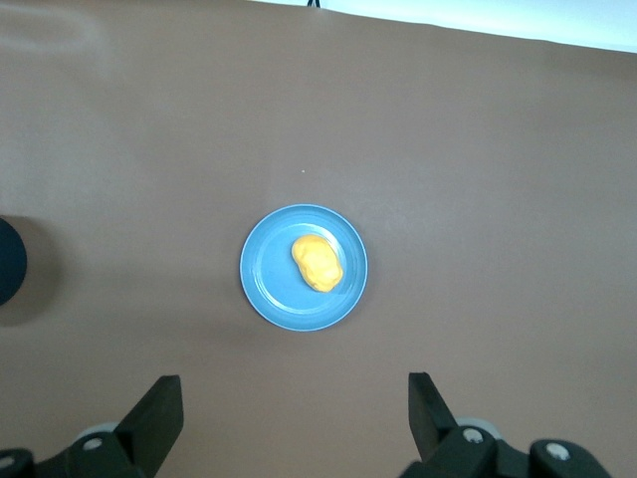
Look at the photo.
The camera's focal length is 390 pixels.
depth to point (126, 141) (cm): 60.9
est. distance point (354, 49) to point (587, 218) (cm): 47.1
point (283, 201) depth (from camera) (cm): 61.6
